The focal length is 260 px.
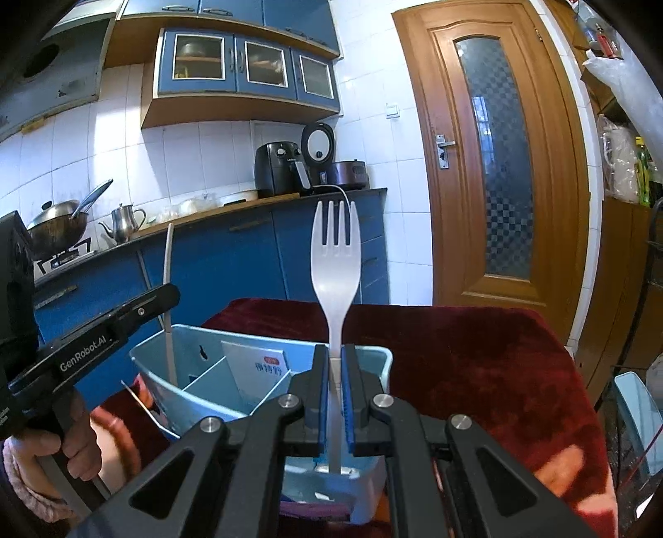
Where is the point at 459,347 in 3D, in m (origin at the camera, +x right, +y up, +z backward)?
(0.157, -0.074, -0.279)

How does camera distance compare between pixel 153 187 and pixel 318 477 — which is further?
pixel 153 187

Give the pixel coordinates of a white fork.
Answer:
(337, 265)

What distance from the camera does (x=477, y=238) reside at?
3.641 feet

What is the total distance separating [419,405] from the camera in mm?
211

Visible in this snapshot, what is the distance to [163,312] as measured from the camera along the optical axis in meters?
0.150

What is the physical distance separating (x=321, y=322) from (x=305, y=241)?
2.120 feet

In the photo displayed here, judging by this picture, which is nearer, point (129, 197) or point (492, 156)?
point (129, 197)

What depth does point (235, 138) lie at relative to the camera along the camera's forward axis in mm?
1140

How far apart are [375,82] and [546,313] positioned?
62.01 inches

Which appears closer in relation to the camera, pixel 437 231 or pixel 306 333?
pixel 306 333

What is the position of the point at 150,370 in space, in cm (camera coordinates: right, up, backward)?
(-15.3, -7.0, -16.5)

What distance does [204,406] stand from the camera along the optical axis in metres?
0.100

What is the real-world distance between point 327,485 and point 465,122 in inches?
53.70

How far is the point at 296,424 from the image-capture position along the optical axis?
2.76 inches

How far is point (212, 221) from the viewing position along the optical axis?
0.680 m

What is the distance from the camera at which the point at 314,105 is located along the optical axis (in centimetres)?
113.9

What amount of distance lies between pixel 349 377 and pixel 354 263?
67 millimetres
